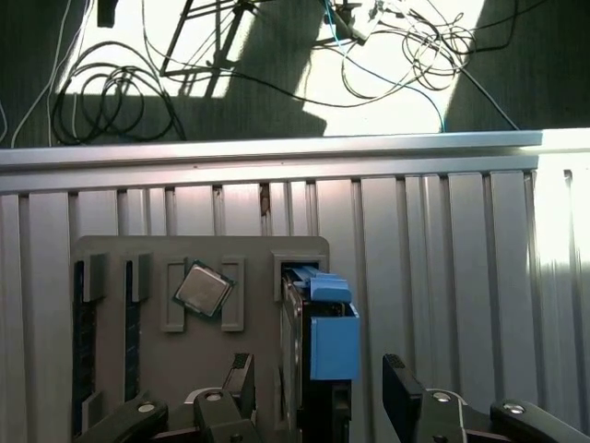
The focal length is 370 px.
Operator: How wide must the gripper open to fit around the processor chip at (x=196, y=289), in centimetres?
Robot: About 3.8 centimetres.
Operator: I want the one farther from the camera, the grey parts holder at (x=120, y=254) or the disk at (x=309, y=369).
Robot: The grey parts holder.
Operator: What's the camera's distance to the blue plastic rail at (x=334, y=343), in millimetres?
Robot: About 153 millimetres.
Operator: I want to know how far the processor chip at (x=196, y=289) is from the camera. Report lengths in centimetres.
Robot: About 28.7 centimetres.
